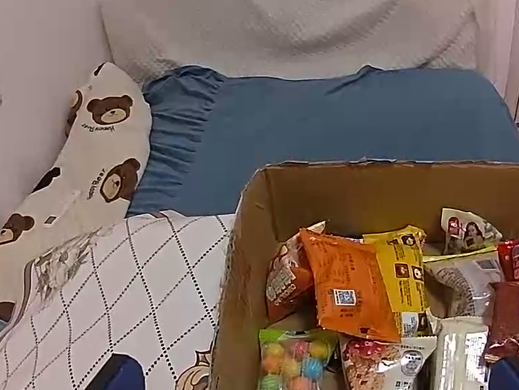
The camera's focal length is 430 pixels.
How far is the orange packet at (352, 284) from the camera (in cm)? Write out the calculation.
Physical size ≈ 5.3 cm
Edge pixels: (314, 293), (382, 278)
Size in pixels = √((382 − 314)² + (293 − 278)²) = 70 px
Distance = focal length × physical size ÷ size in pixels = 430 × 5.3 ÷ 70 = 32.6 cm
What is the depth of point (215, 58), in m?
1.342
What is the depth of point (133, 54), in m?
1.305
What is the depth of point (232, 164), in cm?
106.2
